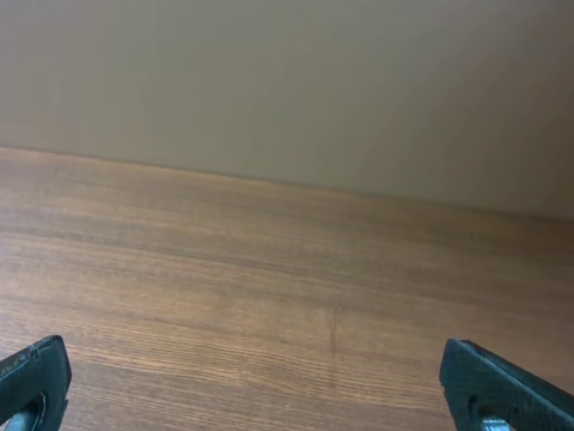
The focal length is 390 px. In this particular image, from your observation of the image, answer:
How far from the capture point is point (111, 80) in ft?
1.805

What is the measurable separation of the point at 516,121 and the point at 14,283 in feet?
2.140

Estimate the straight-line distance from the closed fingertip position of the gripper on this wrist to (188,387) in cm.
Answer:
22.1

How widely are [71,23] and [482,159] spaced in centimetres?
62.4

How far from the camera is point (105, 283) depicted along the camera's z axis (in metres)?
0.364

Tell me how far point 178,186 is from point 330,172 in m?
0.235

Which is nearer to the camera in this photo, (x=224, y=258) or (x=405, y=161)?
(x=224, y=258)

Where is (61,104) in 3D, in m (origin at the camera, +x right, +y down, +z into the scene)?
(-0.344, -0.169, 0.569)

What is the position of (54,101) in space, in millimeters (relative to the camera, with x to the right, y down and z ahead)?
(-354, -174, 566)

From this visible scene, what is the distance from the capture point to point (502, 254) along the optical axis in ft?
1.733

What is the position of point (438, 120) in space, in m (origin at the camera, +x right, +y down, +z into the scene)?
(0.217, -0.137, 0.570)

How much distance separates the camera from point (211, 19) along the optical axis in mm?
507

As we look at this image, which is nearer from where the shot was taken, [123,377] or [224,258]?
[123,377]

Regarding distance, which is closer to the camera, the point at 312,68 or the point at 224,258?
the point at 224,258

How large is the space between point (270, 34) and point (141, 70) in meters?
0.191

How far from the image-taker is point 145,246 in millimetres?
426

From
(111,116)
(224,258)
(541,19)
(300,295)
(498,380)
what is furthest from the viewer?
(111,116)

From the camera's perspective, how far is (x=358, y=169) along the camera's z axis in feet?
2.009

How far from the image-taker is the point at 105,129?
0.588 metres

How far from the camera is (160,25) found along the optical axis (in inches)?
20.12

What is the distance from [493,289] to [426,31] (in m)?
0.331

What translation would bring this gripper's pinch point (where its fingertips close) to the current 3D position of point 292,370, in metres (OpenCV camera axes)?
(0.010, 0.090, 0.217)

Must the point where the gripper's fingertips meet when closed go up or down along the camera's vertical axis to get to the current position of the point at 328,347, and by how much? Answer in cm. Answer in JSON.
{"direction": "down", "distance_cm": 8.0}

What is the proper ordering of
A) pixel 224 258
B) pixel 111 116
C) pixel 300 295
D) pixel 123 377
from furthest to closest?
1. pixel 111 116
2. pixel 224 258
3. pixel 300 295
4. pixel 123 377

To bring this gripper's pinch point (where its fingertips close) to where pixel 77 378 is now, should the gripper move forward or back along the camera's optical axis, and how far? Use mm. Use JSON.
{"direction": "forward", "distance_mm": 178}

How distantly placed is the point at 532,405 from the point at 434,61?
542mm

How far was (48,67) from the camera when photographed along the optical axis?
0.542 m
